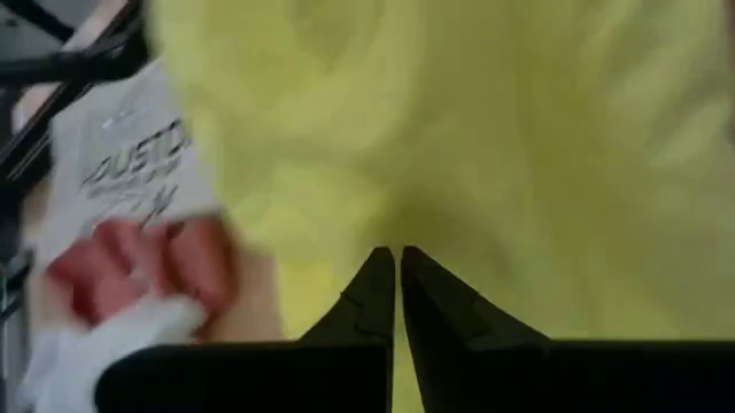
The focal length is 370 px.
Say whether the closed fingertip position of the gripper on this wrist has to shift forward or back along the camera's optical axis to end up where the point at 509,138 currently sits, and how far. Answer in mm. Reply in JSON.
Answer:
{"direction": "forward", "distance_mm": 71}

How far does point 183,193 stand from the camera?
11.44 inches

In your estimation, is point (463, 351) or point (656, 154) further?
point (656, 154)

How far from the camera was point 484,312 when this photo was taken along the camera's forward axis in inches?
2.66

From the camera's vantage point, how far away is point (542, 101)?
0.19 metres

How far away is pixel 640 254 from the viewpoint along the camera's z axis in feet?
0.55

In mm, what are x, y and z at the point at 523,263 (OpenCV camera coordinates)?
(74, 28, 175)

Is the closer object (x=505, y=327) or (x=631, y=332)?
(x=505, y=327)

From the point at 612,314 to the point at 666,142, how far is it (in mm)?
83

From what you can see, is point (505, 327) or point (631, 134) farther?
point (631, 134)

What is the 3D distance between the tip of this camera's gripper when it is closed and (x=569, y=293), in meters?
0.11

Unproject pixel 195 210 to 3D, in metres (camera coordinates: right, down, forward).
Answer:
(-0.128, 0.004, 0.279)

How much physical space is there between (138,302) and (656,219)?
1.041ft

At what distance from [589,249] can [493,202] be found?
5.2cm

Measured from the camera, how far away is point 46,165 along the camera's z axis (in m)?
0.45

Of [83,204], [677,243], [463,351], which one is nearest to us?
[463,351]

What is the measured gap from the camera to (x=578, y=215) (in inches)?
7.03

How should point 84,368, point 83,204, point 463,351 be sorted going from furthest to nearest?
point 83,204 > point 84,368 > point 463,351

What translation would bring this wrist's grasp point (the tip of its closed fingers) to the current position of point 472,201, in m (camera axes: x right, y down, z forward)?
(0.039, -0.020, 0.063)

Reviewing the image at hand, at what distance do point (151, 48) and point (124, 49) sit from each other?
26 mm

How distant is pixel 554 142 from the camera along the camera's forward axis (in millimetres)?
184

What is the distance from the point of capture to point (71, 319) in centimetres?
27.9

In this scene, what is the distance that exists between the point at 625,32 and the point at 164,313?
0.31 metres

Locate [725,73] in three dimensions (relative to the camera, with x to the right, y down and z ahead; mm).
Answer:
(163, -59, 167)

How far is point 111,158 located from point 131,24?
0.16 m

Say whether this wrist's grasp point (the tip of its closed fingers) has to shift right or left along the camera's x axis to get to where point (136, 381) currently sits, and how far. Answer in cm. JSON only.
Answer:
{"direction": "left", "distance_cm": 3.3}

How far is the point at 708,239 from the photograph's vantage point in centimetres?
15.8
